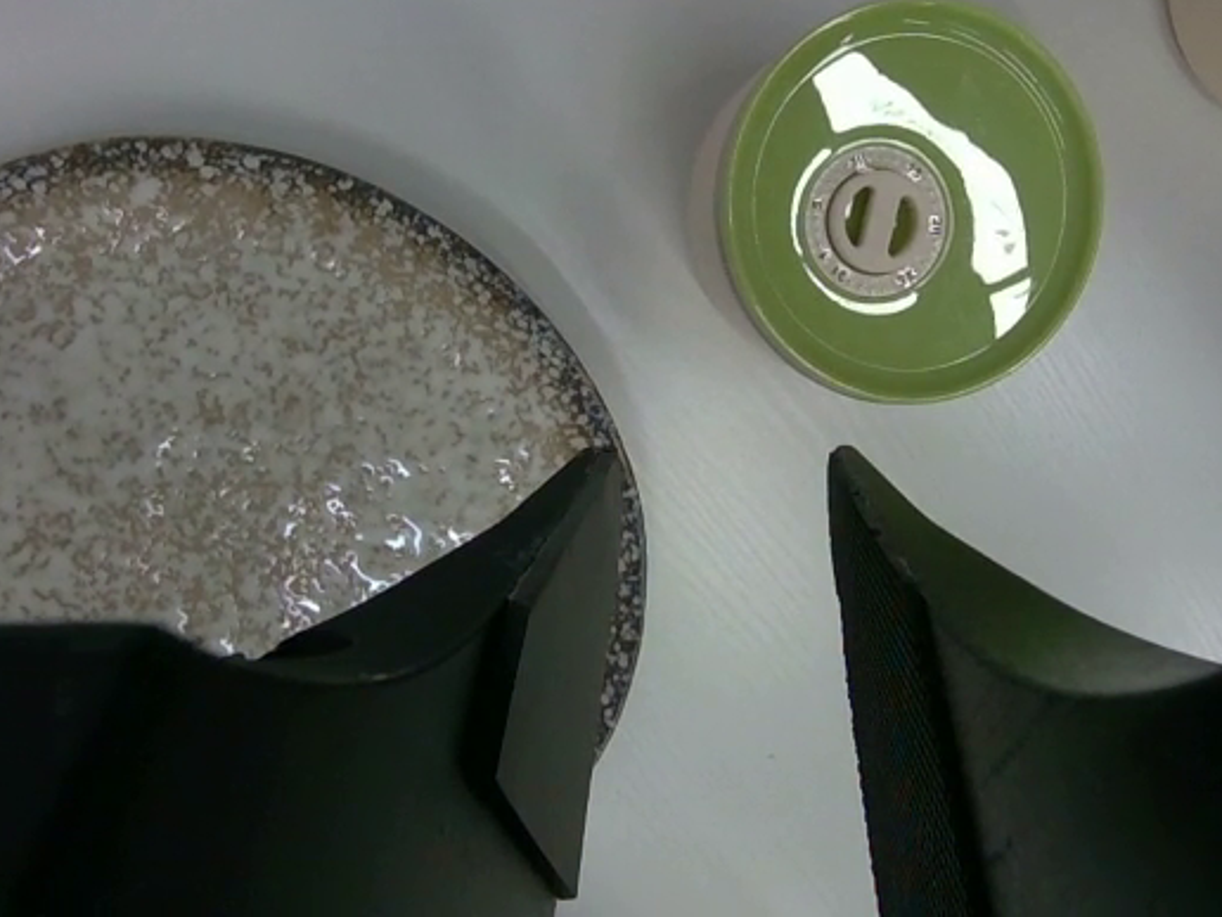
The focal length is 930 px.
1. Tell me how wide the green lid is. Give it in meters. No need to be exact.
0.11 metres.
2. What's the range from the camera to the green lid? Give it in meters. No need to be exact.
0.26 metres.
